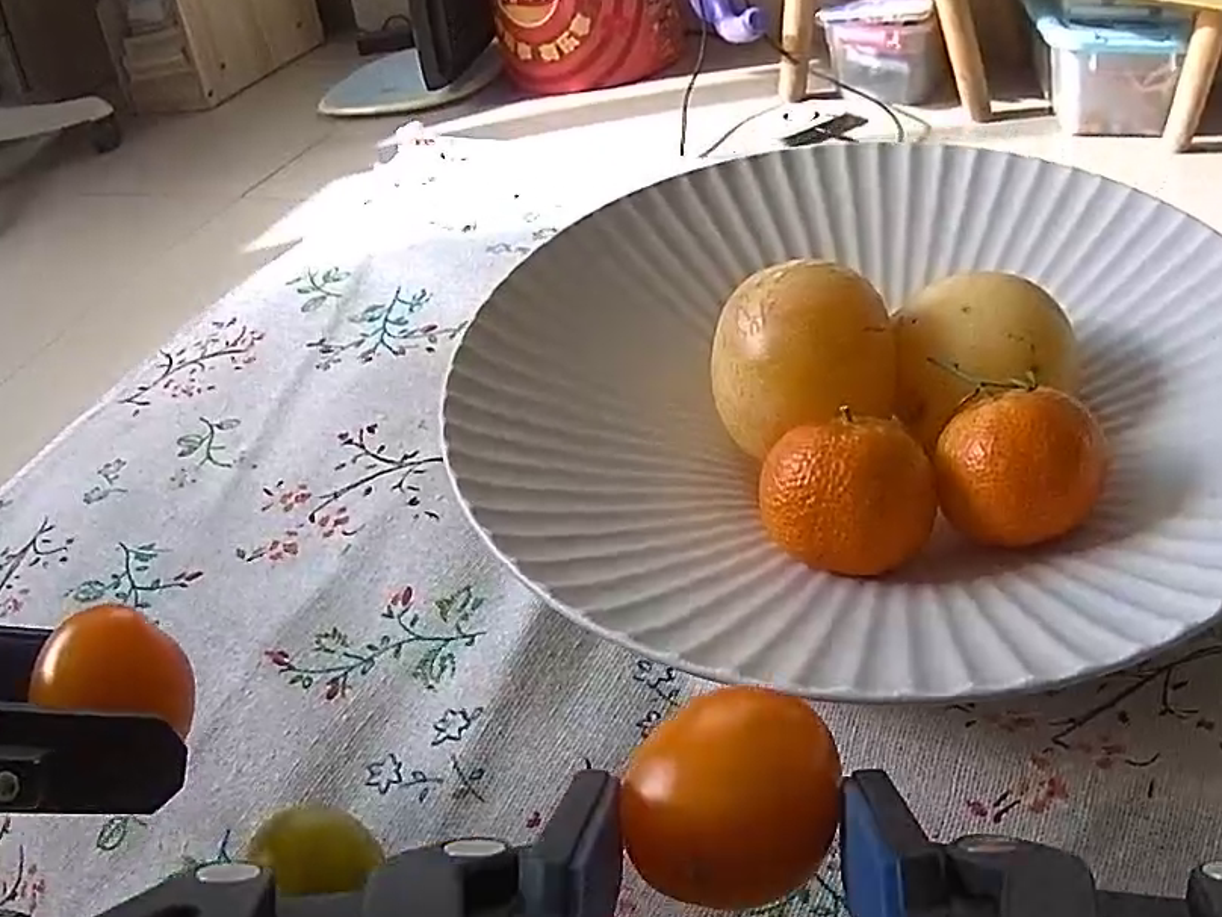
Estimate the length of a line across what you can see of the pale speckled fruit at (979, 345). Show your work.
True size: about 4.3 cm
Edges: (896, 380), (1063, 311)
Size in the image = sqrt((1063 - 896)^2 + (380 - 311)^2) = 181 px
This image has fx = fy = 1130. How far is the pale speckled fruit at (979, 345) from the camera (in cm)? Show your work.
Depth = focal length * true size / size in the image = 1130 * 4.3 / 181 = 26.8 cm
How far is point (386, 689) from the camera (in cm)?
24.3
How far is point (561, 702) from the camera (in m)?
0.235
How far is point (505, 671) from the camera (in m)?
0.239
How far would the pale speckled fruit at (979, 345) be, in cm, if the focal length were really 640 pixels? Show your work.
Depth = focal length * true size / size in the image = 640 * 4.3 / 181 = 15.2 cm
